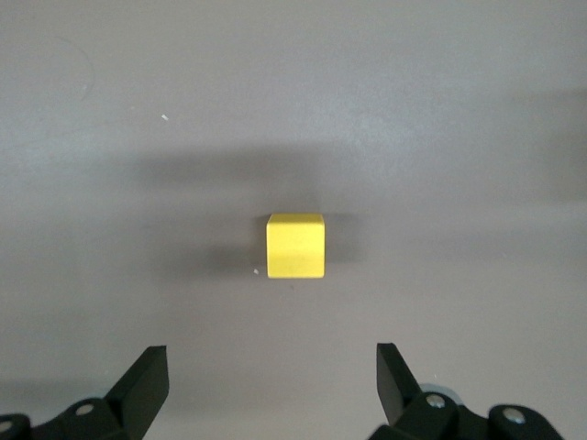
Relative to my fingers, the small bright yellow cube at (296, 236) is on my right.
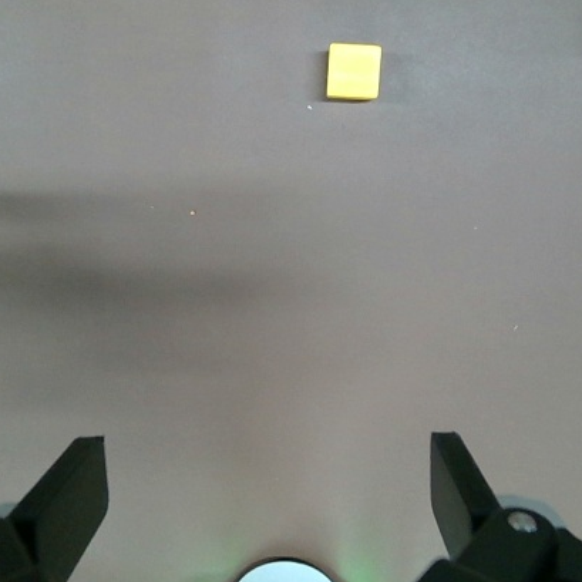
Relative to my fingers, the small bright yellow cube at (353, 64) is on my right.
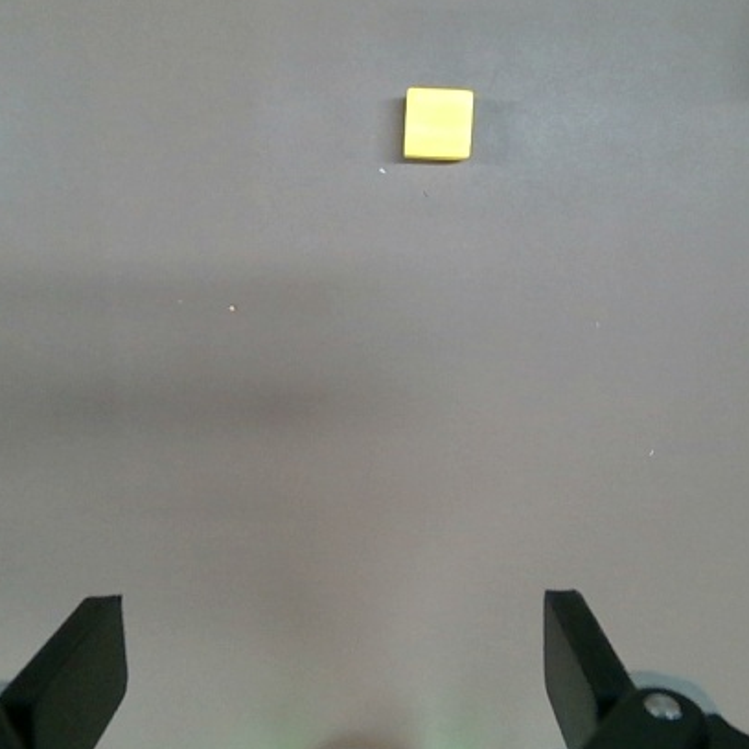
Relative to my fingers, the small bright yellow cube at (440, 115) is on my right.
